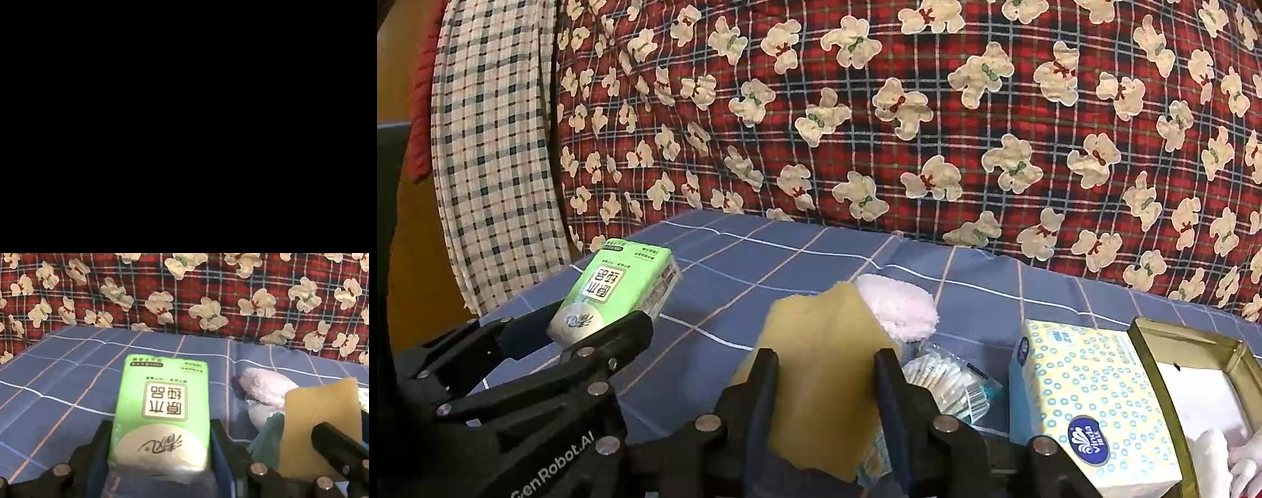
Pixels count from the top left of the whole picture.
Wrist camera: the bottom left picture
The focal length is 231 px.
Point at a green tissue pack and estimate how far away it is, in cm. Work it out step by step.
Position in the image: (161, 422)
Edges: (115, 412), (209, 423)
Size in pixels = sqrt((209 - 115)^2 + (423 - 412)^2) = 95 px
Physical size: about 4.7 cm
Depth = focal length * physical size / size in pixels = 231 * 4.7 / 95 = 11.4 cm
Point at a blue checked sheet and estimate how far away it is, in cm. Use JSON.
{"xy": [24, 418], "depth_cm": 22.9}
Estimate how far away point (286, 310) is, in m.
0.393
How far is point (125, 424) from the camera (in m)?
0.106
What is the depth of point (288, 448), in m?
0.127
